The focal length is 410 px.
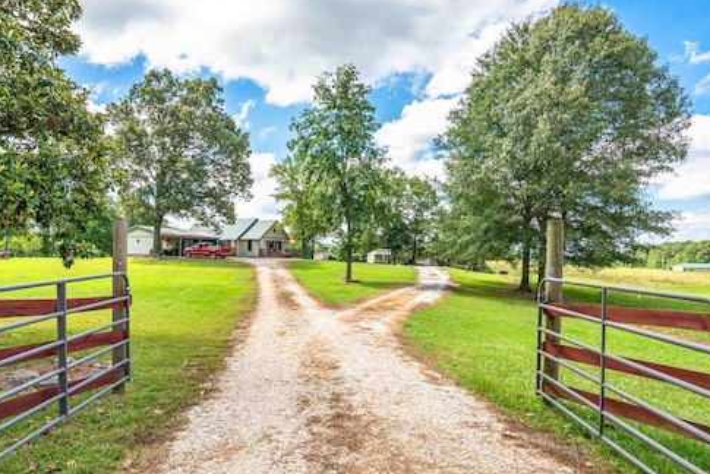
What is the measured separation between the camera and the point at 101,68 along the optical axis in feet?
61.9

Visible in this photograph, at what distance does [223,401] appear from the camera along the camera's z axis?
5.04 m

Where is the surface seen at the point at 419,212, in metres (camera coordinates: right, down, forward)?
(8.55, -3.12, 57.94)

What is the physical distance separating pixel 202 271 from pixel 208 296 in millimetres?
11018

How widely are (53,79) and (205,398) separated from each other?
20.1ft

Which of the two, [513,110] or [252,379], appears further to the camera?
[513,110]

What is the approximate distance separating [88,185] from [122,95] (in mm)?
31842

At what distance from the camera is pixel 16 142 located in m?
6.64

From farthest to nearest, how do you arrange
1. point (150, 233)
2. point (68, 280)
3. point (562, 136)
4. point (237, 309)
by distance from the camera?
point (150, 233) → point (562, 136) → point (237, 309) → point (68, 280)

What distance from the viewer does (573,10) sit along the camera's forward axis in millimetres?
21627

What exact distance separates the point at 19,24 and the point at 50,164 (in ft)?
10.2

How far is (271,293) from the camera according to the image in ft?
56.4

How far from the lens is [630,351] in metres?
10.5

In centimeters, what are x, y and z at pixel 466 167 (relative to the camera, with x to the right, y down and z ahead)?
(561, -350, 2213)

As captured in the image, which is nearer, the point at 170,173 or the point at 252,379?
the point at 252,379

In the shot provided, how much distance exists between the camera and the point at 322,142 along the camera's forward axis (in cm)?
2256

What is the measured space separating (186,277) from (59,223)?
16.5 metres

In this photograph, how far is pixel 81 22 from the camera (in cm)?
870

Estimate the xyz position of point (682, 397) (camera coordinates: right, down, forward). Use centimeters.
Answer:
(488, 243, 653)

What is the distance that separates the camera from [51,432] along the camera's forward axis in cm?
380

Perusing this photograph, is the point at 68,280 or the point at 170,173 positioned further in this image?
the point at 170,173

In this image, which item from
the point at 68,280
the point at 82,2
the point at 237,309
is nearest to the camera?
the point at 68,280

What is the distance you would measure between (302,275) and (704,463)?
2209 cm
